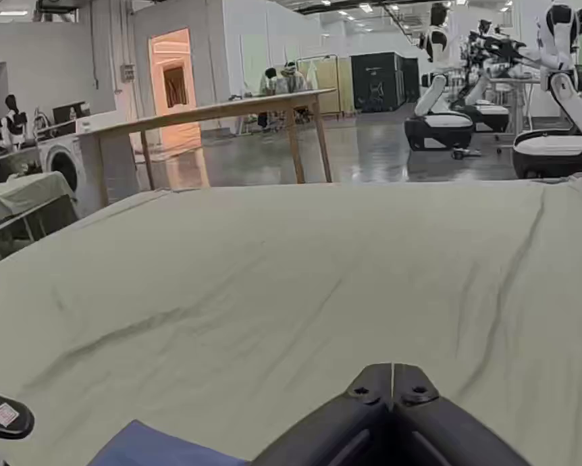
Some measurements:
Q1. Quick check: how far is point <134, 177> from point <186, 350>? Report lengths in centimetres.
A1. 296.2 cm

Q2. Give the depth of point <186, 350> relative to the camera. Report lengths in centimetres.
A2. 51.0 cm

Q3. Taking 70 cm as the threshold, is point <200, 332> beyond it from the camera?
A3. no

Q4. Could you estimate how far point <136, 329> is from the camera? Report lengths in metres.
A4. 0.574 m

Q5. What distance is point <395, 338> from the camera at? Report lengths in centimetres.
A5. 45.6 cm

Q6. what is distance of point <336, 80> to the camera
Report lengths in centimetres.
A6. 783.1 cm

